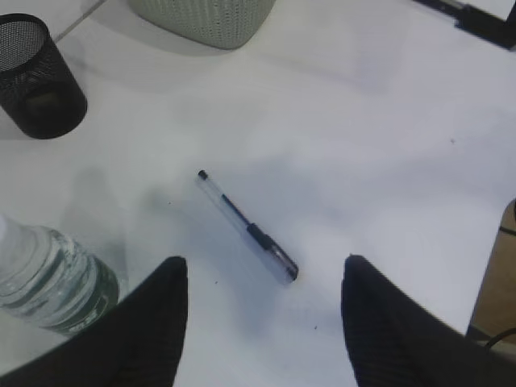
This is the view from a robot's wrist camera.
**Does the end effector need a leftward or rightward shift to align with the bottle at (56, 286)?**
left

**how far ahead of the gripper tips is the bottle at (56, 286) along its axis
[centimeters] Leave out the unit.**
10.9

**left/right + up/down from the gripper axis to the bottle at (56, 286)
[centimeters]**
left 13.0 / down 8.0

